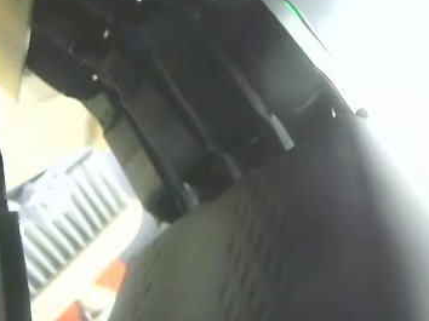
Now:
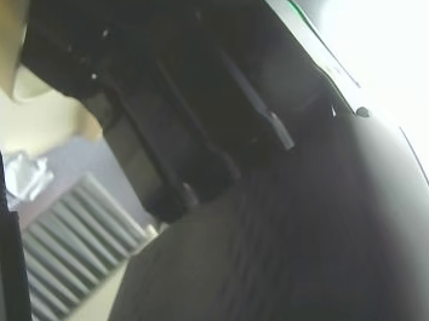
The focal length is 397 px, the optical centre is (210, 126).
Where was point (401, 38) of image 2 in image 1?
[410, 64]
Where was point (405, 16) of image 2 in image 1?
[414, 43]
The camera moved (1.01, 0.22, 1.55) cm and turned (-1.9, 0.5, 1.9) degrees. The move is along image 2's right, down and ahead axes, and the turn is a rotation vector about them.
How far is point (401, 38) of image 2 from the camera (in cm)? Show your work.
Match in image 1: (410, 64)
Lens distortion: small
Corrected for the turn = (410, 64) rotated by (1.9, -0.5, -1.9) degrees = (404, 44)
Shift in y = 44 - 38 = 6 px, too small to triangulate
Depth by eye ≈ 37.0 cm
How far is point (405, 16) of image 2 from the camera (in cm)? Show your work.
Match in image 1: (414, 43)
Lens distortion: small
Corrected for the turn = (414, 43) rotated by (1.9, -0.5, -1.9) degrees = (408, 23)
Shift in y = 23 - 16 = 7 px, too small to triangulate
Depth by eye ≈ 35.2 cm
